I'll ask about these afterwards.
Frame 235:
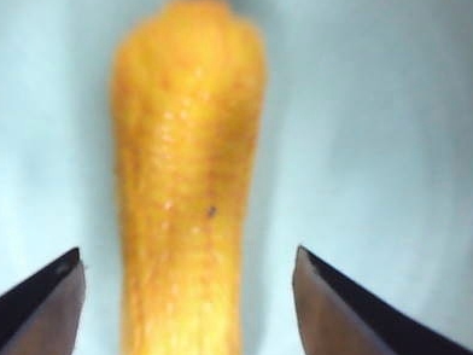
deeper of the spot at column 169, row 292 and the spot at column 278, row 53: the spot at column 278, row 53
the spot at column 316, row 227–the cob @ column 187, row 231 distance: 5.8 centimetres
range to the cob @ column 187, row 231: 13.8 centimetres
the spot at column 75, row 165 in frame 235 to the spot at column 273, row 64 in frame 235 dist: 6.8 centimetres
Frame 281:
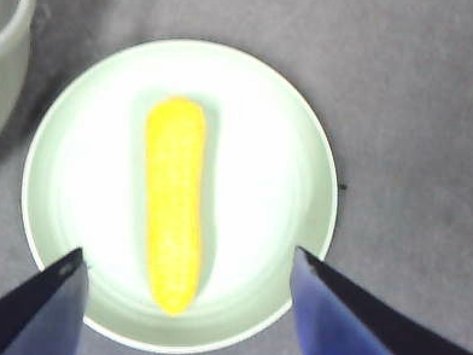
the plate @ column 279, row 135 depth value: 37.4 centimetres
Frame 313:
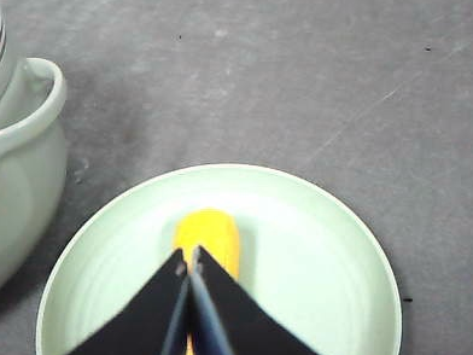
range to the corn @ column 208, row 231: 31.9 centimetres
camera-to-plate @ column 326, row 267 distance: 33.6 centimetres
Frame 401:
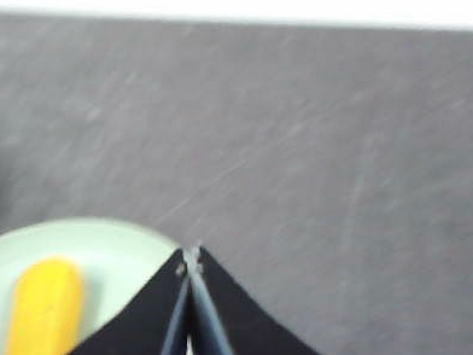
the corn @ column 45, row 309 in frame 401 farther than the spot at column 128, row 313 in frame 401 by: 21.3 centimetres
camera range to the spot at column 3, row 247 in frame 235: 16.9 centimetres
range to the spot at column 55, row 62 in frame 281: 38.7 centimetres
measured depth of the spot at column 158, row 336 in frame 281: 33.3 centimetres
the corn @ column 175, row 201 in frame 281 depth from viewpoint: 32.9 centimetres
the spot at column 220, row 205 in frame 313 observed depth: 37.1 centimetres
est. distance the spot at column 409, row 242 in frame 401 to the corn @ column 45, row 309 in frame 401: 26.5 centimetres
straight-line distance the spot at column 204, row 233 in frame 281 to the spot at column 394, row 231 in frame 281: 12.7 centimetres
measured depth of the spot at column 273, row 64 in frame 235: 16.6 centimetres
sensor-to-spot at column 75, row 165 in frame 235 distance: 16.6 centimetres
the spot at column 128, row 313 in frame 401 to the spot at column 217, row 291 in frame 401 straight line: 1.8 centimetres
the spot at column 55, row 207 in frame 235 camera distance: 16.8 centimetres
